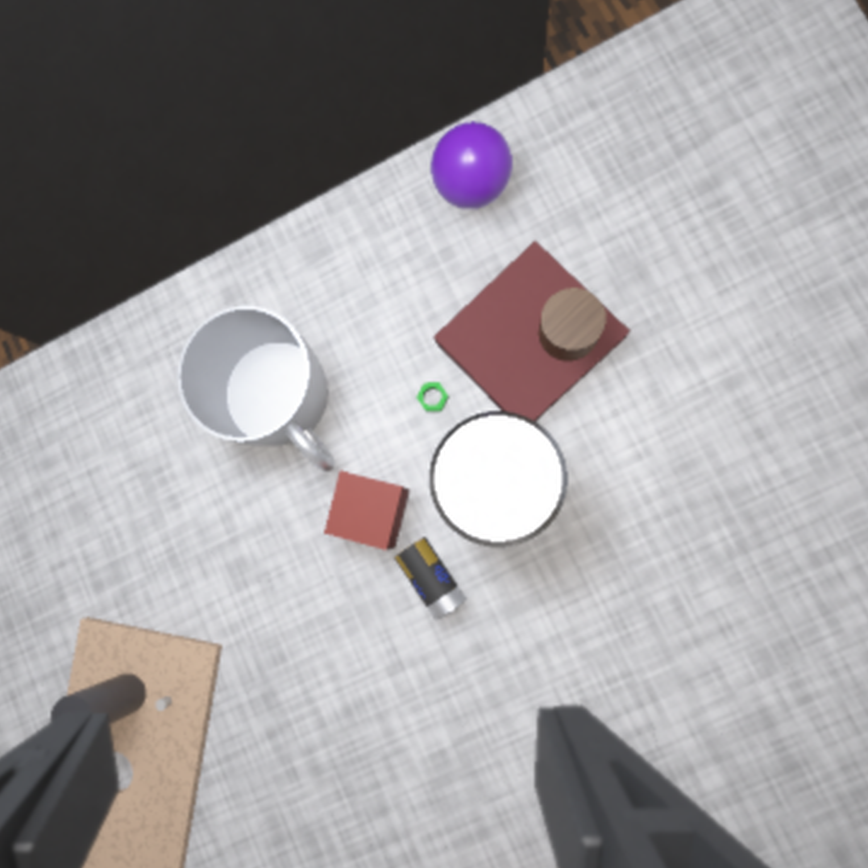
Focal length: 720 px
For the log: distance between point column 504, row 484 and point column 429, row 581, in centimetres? 11.3 centimeters
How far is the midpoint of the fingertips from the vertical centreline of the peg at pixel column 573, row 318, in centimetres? 17.6 centimeters
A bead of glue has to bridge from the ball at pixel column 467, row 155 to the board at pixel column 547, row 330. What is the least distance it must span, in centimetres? 3.9 centimeters
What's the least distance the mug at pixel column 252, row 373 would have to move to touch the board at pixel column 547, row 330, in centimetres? 7.9 centimeters
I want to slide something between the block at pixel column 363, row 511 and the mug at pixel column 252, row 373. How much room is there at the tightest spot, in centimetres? 0.5 centimeters
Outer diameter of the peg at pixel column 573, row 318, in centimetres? 3.9 centimeters
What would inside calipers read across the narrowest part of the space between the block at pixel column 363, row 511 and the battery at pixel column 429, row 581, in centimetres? 0.5 centimeters
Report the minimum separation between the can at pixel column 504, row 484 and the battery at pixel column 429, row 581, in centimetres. 2.1 centimeters
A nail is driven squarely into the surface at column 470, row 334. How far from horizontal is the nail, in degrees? 90 deg
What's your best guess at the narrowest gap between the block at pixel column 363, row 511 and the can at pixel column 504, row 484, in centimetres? 2.3 centimeters
